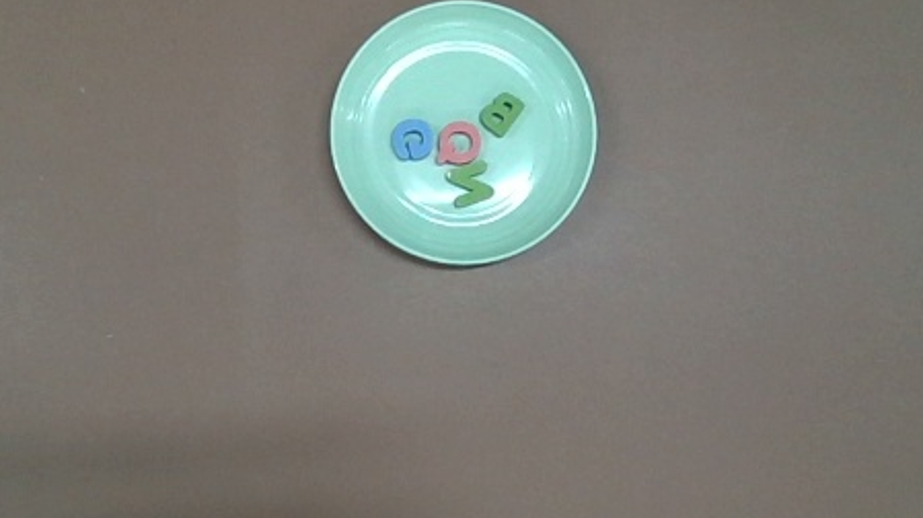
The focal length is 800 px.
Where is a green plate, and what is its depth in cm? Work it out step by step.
Location: (461, 112)
Edges: (331, 132), (595, 132)
Apparent span = 595 − 331 = 264 px
True span ≈ 19.7 cm
Distance = focal length × true span / apparent span = 800 × 19.7 / 264 = 59.7 cm
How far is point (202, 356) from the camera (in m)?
0.604
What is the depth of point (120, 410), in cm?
60.1
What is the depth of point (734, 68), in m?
0.617
